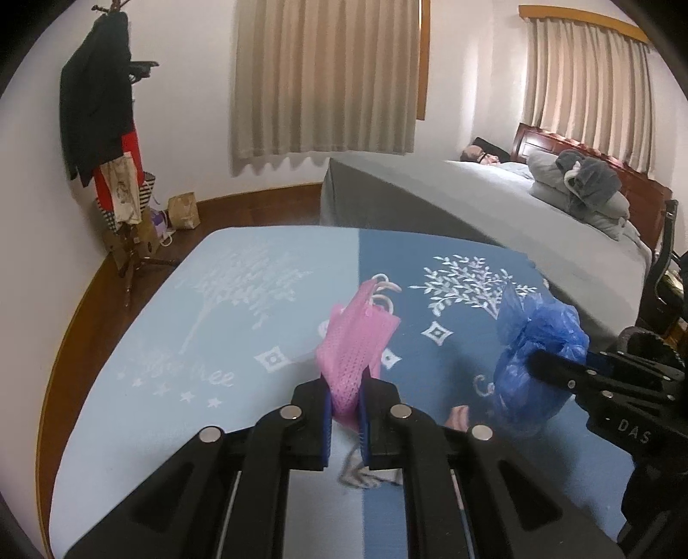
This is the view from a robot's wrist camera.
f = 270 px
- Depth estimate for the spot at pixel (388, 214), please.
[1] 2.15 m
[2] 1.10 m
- [2]
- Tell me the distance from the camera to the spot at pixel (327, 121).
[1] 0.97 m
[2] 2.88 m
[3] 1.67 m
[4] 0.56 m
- [3]
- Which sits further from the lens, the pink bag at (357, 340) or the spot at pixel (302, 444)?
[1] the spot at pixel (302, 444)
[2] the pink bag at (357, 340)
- [2]
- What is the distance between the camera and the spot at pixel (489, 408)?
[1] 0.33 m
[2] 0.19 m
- [2]
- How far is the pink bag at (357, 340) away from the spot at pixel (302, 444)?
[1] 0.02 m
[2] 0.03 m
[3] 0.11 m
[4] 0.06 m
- [4]
